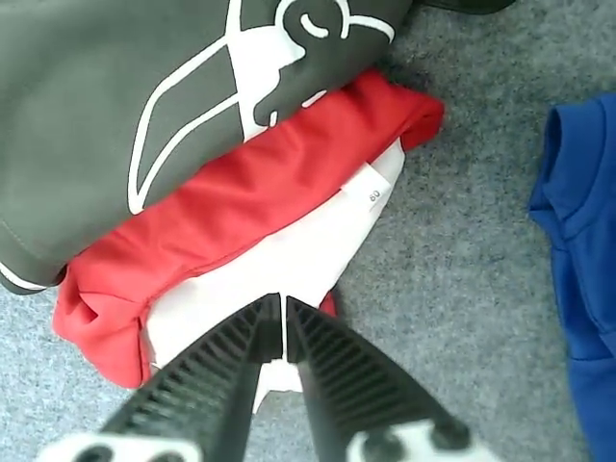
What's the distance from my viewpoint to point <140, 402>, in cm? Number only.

8.3

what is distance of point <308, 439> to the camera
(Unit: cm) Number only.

25.2

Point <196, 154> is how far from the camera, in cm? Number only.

16.2

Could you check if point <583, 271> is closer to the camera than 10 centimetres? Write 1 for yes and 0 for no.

0

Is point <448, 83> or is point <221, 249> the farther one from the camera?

point <448, 83>

